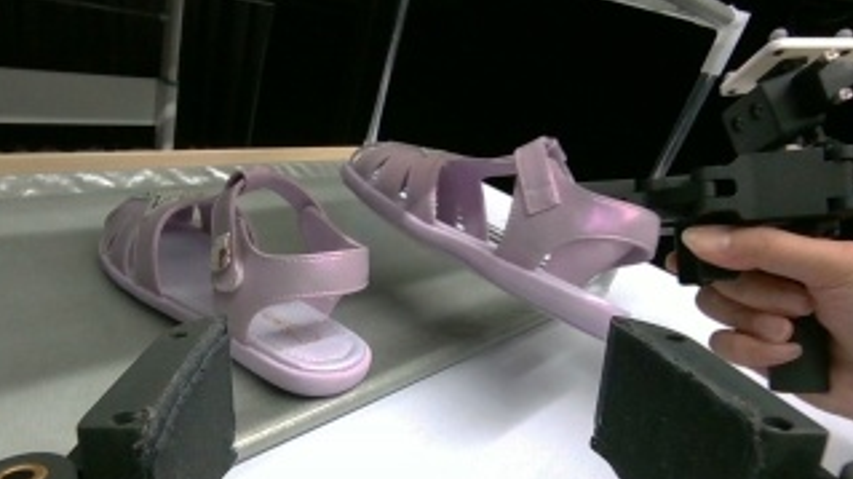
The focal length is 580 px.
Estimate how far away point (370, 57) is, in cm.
159.9
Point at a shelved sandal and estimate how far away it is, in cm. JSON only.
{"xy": [581, 234], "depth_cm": 24.9}
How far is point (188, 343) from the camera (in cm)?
9.1
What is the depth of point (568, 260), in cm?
26.2
